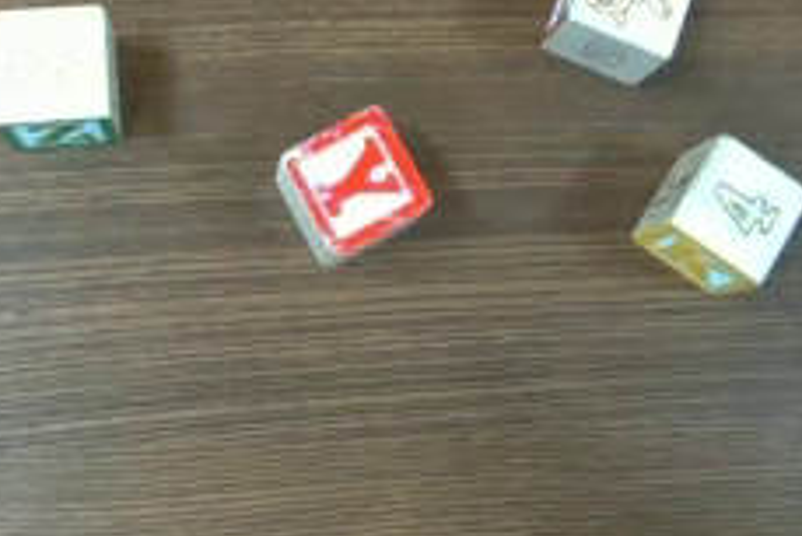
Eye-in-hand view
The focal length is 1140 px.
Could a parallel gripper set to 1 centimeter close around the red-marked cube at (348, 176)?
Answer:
nope
